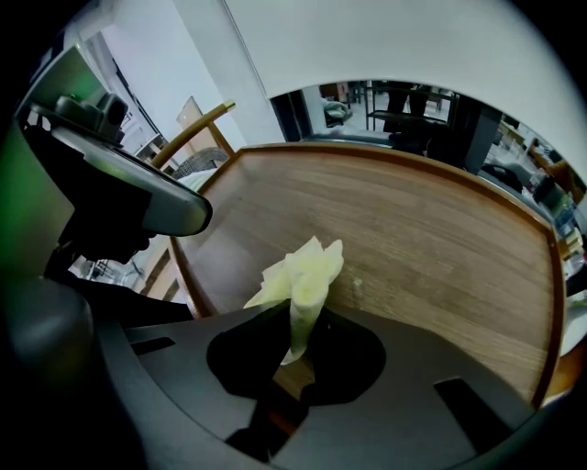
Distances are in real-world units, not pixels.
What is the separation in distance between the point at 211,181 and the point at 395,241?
38.5cm

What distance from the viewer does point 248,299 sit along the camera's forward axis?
0.424 ft

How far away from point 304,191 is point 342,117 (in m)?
1.432

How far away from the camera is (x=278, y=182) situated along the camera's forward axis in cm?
20.9

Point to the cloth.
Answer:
[302, 274]

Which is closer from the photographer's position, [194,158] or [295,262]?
[295,262]

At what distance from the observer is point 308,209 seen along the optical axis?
0.162m

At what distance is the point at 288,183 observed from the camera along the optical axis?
0.654 feet

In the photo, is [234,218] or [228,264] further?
[234,218]

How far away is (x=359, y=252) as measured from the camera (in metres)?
0.118

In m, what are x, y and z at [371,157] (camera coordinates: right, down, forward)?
(0.101, -0.106, 0.164)

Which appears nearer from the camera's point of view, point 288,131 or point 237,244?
point 237,244

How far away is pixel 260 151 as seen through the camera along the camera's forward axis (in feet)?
0.953

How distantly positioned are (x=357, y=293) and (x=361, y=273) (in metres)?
0.017

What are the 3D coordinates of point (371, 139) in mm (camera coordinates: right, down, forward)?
(397, -523, 625)

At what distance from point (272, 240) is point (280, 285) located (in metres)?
0.055

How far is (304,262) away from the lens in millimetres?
118

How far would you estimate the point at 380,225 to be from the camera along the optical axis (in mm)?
123
